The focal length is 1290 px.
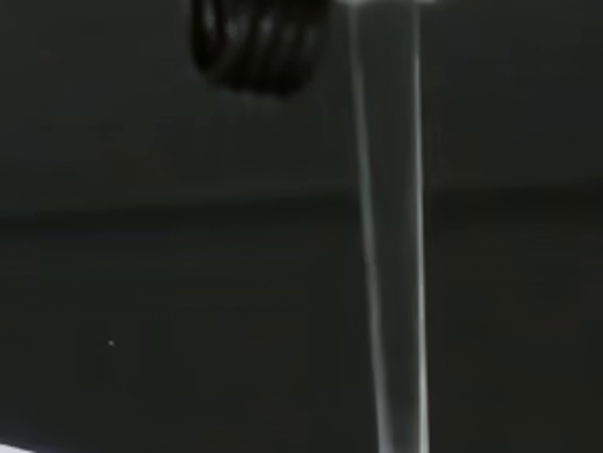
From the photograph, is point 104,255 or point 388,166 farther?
point 104,255

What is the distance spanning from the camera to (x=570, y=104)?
57.3 centimetres

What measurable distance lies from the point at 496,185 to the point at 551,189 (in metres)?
0.021

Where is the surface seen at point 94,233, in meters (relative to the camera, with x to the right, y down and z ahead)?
(-0.083, 0.003, 0.513)

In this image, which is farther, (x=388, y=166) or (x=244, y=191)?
(x=244, y=191)

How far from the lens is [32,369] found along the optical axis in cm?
45.3

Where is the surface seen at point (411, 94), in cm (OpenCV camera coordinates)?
(1.3, -1.5, 15.4)

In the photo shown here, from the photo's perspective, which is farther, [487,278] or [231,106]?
[231,106]

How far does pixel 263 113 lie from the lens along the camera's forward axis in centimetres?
57.6

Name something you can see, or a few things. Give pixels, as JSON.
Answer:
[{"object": "glass rod", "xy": [394, 350]}]

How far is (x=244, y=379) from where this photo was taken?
17.58 inches

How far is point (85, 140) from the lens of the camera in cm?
56.5

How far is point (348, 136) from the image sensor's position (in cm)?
56.0

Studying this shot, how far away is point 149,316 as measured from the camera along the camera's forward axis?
1.554 ft

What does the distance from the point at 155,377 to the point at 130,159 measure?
13.4 cm

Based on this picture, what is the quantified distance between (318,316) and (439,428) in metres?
0.068

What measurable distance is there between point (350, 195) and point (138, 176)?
0.294 feet

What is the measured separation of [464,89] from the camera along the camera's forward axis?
23.09 inches
